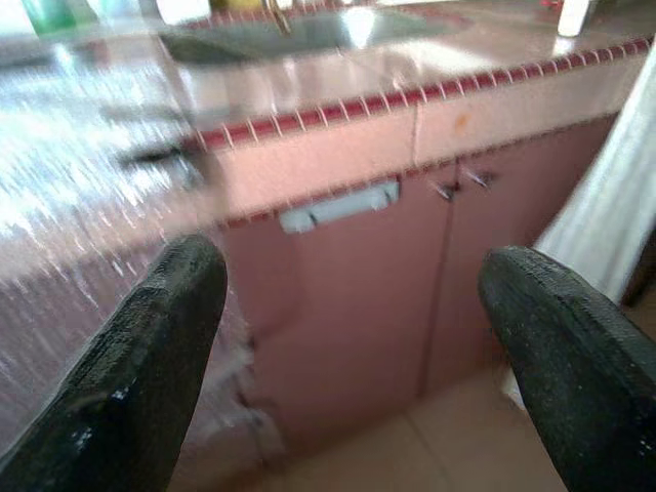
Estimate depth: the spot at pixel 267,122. About 33.8 centimetres
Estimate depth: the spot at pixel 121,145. About 29.2 centimetres
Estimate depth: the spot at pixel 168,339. About 6.9 centimetres
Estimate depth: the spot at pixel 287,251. About 48.2 centimetres
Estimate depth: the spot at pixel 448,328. About 77.0 centimetres
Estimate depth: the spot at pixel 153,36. About 63.6 centimetres
